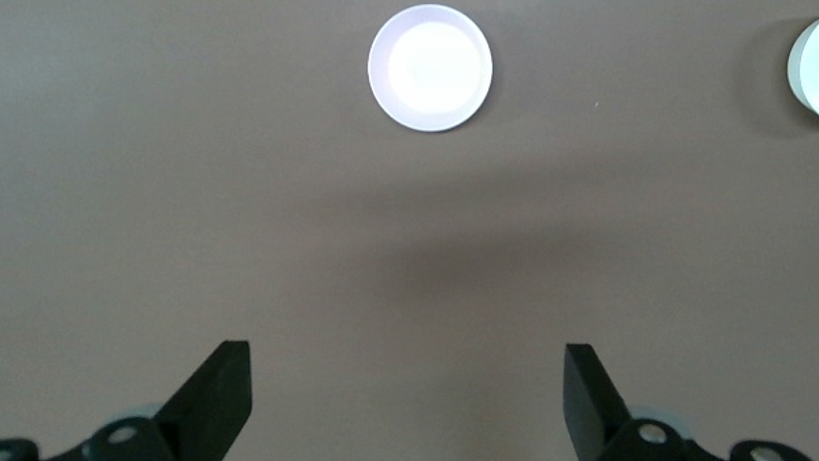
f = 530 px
To line up on the pink bowl @ (428, 70), the camera view shows the gripper should go up.
The axial distance from the jaws to the pink bowl @ (428, 70) is 390 millimeters.
